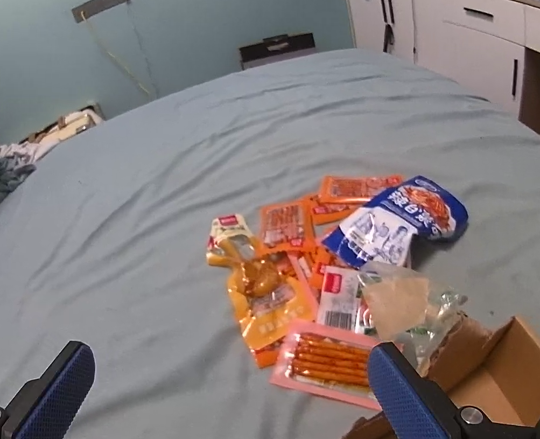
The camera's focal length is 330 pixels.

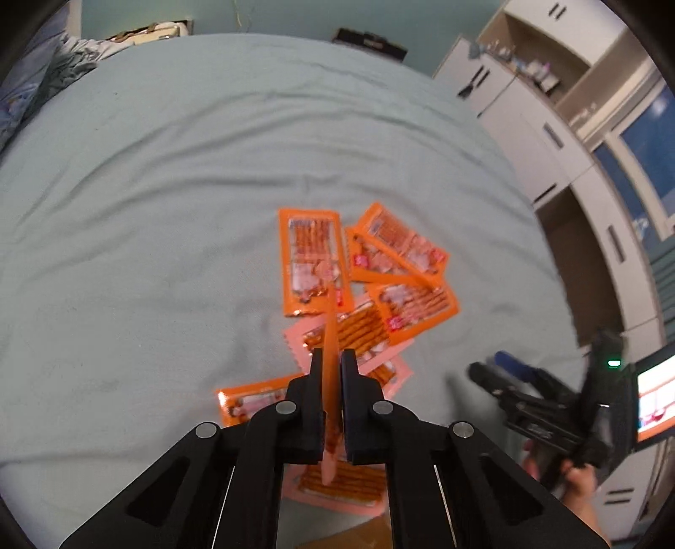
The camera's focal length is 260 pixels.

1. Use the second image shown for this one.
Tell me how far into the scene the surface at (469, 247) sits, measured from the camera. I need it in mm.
It's about 330 millimetres away.
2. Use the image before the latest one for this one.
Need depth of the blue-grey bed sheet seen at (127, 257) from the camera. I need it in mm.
Estimated at 420 millimetres.
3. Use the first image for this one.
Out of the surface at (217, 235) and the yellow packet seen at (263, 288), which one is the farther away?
The surface at (217, 235).
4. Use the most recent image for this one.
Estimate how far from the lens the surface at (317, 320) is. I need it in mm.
Depth: 223 millimetres.
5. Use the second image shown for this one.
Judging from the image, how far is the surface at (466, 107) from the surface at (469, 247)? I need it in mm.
They're about 656 millimetres apart.
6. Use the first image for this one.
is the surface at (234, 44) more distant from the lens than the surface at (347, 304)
yes
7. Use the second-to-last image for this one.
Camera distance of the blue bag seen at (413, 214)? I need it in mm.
Roughly 334 millimetres.
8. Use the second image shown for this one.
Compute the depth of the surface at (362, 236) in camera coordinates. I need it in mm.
Roughly 273 millimetres.
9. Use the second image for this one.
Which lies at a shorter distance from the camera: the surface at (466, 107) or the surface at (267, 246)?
The surface at (267, 246), by the look of it.
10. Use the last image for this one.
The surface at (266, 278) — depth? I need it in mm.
Somewhere near 224 millimetres.
